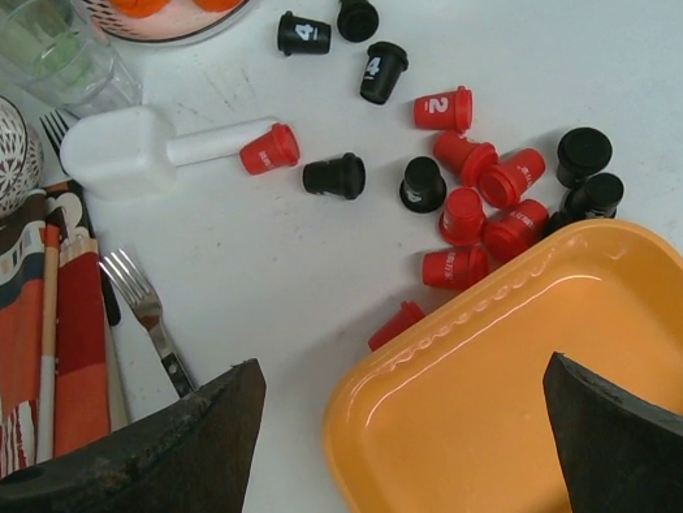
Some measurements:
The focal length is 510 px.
Distance between the cup at (52, 50) and the fork at (130, 281) please
A) 219 mm B) 136 mm
Answer: A
narrower than 30 mm, the cup at (52, 50)?
A) Yes B) No
Answer: B
Range to the white scoop?
A) 805 mm B) 1579 mm C) 410 mm
Answer: C
